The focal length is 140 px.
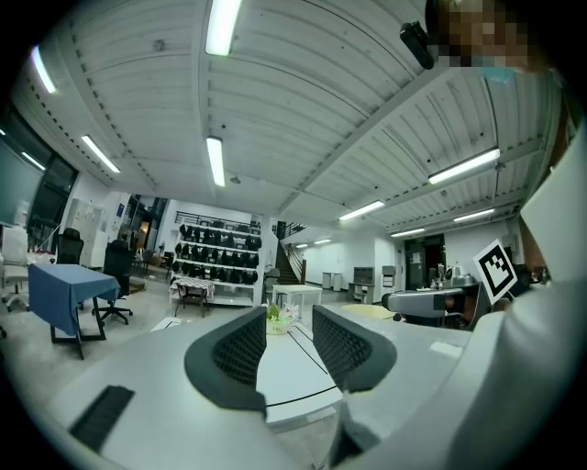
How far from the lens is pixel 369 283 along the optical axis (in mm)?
4320

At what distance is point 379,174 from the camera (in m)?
2.229

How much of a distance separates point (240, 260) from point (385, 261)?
489.4cm

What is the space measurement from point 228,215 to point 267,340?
6.103 metres

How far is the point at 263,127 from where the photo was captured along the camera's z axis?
5.192ft

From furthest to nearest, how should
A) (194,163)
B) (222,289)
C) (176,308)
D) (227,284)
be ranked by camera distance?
(222,289), (227,284), (194,163), (176,308)

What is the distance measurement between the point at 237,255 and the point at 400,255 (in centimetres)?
605.6

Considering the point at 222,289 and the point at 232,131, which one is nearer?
the point at 232,131

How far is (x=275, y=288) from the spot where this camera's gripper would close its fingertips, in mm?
2702

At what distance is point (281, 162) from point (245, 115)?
1.010m

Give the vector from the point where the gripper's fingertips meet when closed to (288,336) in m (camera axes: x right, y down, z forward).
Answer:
(-0.024, 0.474, 0.532)

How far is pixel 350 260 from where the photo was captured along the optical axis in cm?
514.9

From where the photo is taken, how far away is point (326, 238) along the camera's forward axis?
539.5cm

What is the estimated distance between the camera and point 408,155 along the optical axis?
160.5cm

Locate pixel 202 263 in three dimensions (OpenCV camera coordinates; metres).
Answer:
(-2.029, 0.611, 2.807)

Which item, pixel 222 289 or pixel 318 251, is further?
pixel 318 251

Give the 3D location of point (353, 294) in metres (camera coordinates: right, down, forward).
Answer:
(2.260, 2.085, 4.592)

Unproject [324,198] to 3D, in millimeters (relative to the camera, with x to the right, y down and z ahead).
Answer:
(819, -963, 3351)

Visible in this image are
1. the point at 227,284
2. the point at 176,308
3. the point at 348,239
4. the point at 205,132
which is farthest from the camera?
the point at 348,239

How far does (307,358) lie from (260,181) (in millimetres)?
2607

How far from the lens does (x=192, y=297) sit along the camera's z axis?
2.330m

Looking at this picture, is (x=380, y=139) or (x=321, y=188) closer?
(x=380, y=139)

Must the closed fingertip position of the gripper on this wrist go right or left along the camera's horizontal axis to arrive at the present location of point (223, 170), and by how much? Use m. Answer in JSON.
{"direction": "left", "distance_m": 1.106}

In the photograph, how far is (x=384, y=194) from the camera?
9.118ft

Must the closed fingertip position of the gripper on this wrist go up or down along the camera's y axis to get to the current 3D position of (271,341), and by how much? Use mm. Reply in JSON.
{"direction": "down", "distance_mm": 453}

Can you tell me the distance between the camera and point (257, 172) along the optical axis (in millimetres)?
2595

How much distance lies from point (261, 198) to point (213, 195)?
128.6cm
